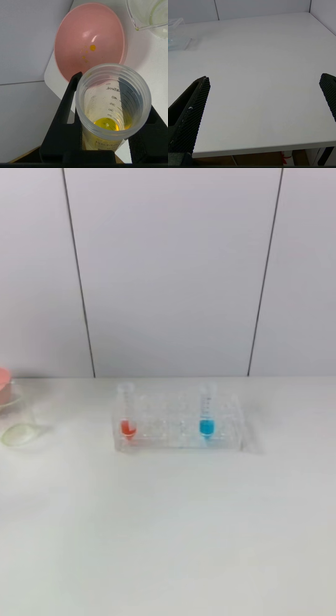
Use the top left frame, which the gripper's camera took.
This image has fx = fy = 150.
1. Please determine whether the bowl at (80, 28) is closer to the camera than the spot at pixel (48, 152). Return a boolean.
false
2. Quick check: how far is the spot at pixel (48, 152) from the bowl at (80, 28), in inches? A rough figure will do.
About 11 in.
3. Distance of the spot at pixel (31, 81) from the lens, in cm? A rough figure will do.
Roughly 43 cm from the viewpoint.
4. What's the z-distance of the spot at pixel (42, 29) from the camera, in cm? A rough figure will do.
The camera is 35 cm from the spot at pixel (42, 29).
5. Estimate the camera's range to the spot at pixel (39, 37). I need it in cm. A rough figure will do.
The depth is 36 cm.
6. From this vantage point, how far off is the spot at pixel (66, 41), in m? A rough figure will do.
That's 0.32 m.
